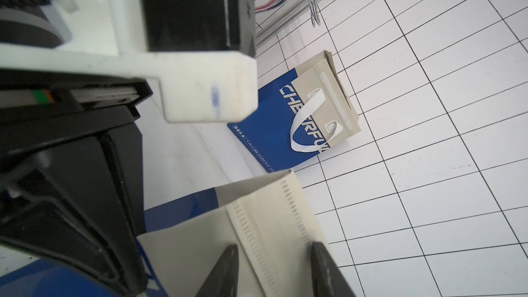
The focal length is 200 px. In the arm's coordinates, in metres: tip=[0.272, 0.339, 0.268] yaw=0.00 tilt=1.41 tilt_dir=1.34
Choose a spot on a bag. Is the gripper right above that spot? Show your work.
Bag: pixel (192, 250)
Going straight down, the gripper lands at: (275, 254)
Error right in the picture ≈ -0.021 m
Error up in the picture ≈ 0.002 m
Picture right, in the arm's axes = (cos(yaw), sin(yaw)) = (cos(0.00), sin(0.00)) = (1.000, 0.000)
Picture up, in the arm's axes = (-sin(yaw), cos(yaw)) = (0.000, 1.000)
Move = error right × picture right + error up × picture up = -0.021 × (1.000, 0.000) + 0.002 × (0.000, 1.000) = (-0.021, 0.002) m
Target = tip + move = (0.272, 0.339) + (-0.021, 0.002) = (0.251, 0.341) m
Distance to move = √((-0.021)² + 0.002²) = 0.021 m
Lined up (within 0.02 m)? 0.021 ≥ 0.02, so no
